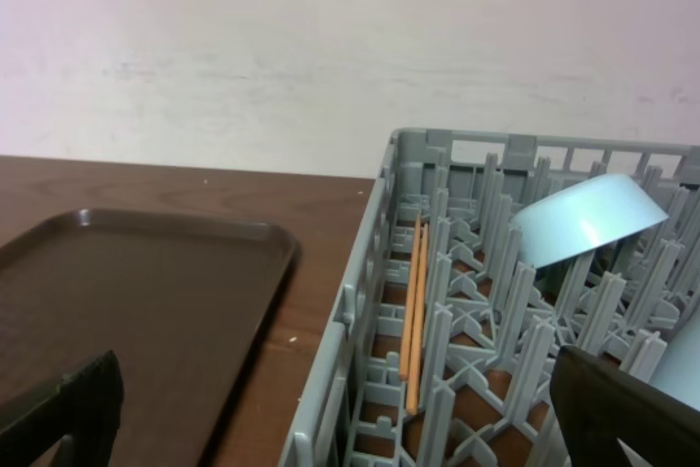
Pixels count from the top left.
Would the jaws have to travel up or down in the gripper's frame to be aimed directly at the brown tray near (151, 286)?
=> In the gripper frame, the vertical direction toward the brown tray near (151, 286) is down.
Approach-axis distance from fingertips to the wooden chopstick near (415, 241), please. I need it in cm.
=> Projected onto the approach axis, the distance from the fingertips to the wooden chopstick near (415, 241) comes to 30.8 cm.
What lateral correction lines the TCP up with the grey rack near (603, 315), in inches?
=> For the fingers to line up with the grey rack near (603, 315), the hand should shift 6.7 in right.
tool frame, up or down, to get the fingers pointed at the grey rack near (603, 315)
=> In the tool frame, pointing straight at the grey rack near (603, 315) requires the gripper to move down.
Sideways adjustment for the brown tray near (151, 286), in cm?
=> The side offset from the fingertips to the brown tray near (151, 286) works out to 17.9 cm left.
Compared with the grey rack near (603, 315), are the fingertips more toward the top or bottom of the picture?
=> The fingertips are nearer the bottom of the picture than the grey rack near (603, 315).
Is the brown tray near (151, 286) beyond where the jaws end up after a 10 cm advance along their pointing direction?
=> yes
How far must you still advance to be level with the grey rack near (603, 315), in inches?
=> The remaining forward travel before the fingers are even with the grey rack near (603, 315) is 6.0 in.
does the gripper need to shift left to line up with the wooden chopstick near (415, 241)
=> no
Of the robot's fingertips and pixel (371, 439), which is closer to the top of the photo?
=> The robot's fingertips are closer to the top edge than pixel (371, 439).
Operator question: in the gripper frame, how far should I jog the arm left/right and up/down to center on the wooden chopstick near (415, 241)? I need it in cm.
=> Aligning the claw with the wooden chopstick near (415, 241) in the gripper frame takes 7.5 cm right and 11.3 cm down.
